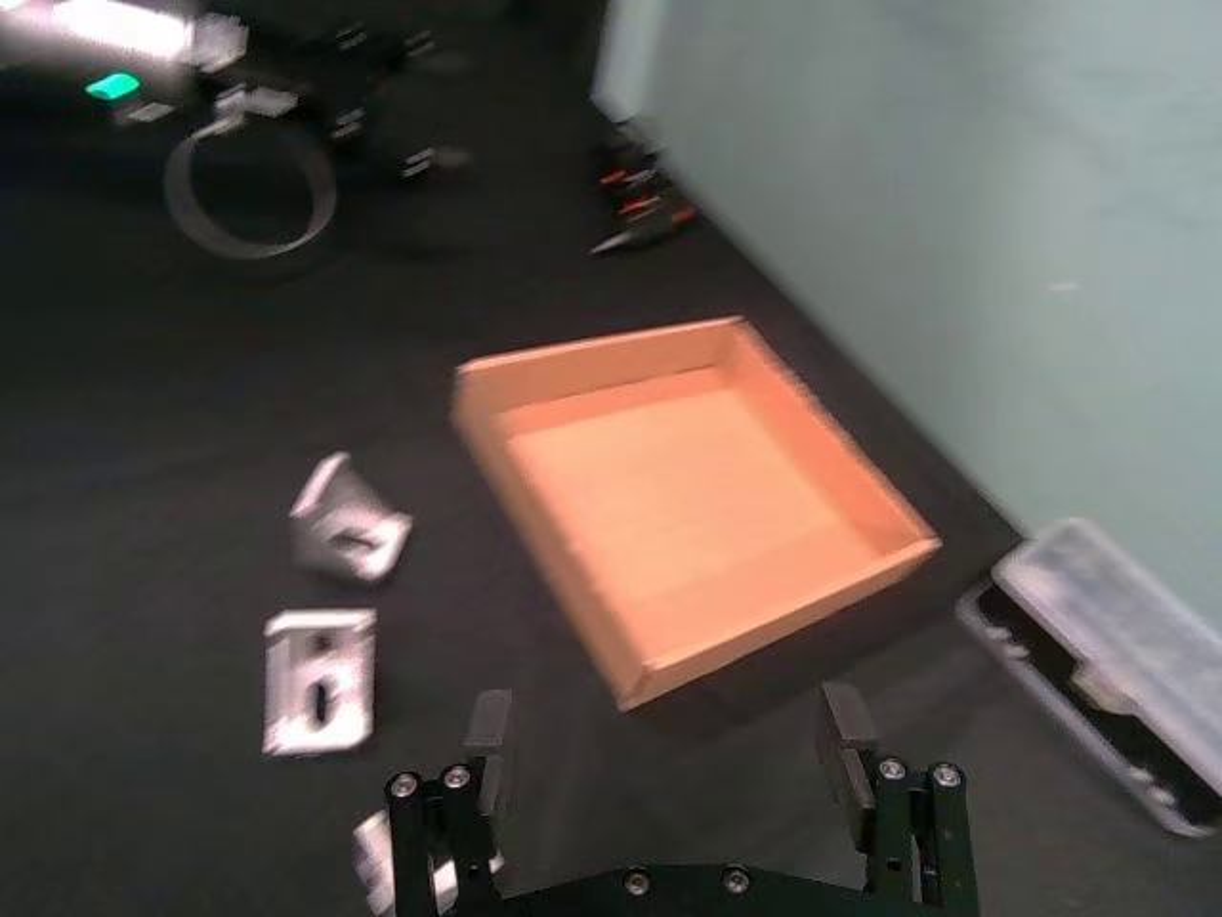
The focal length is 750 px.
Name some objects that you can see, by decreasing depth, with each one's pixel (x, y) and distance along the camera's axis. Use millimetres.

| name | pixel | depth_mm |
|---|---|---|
| orange cardboard box | [690, 507] | 443 |
| silver metal bracket | [233, 106] | 401 |
| clear plastic case | [1140, 650] | 400 |
| silver metal bracket | [338, 528] | 359 |
| silver metal bracket | [319, 665] | 308 |

